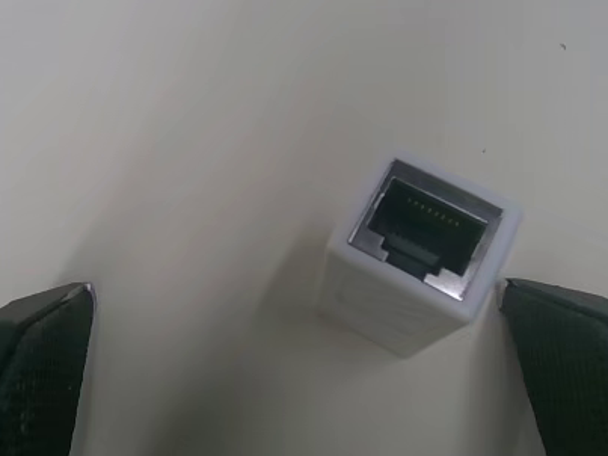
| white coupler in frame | true |
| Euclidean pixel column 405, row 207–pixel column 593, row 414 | 0.036 m |
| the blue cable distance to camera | not in view |
